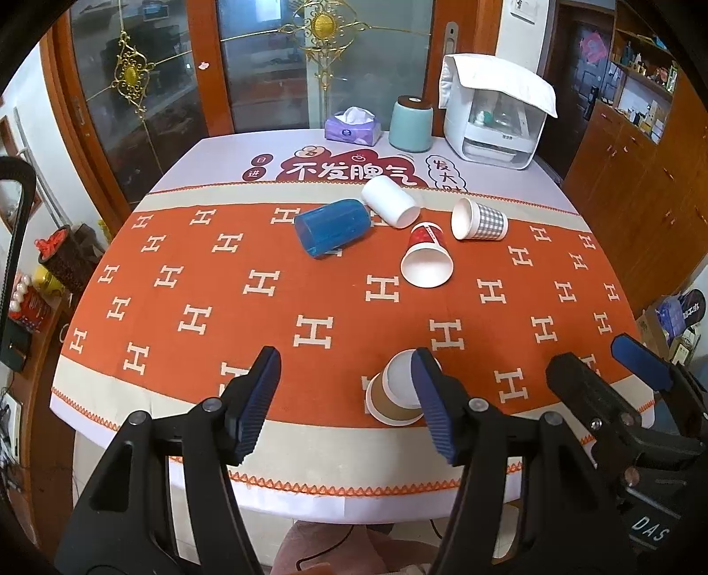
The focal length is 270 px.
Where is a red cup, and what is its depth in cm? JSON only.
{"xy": [426, 256], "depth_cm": 36.0}
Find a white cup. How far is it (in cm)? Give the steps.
Location: (390, 201)
Opposite edges: (378, 215), (402, 188)
Size in pixels = √((402 − 378)² + (215 − 188)²) = 36 px
True size ≈ 6.2 cm
Depth = focal length × true size / size in pixels = 270 × 6.2 / 36 = 46.5 cm
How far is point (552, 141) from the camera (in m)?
2.093
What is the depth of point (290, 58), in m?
0.588
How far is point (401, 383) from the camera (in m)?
0.227
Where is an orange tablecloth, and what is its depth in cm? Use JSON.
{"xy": [221, 300], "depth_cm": 36.8}
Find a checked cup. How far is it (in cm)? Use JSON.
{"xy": [480, 219], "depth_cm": 40.3}
